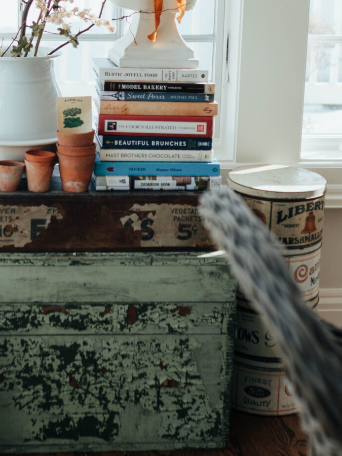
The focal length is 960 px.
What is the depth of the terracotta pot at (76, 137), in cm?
230.5
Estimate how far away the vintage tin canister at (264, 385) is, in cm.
262.1
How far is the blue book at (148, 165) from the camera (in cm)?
239.5
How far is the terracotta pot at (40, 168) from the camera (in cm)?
230.3
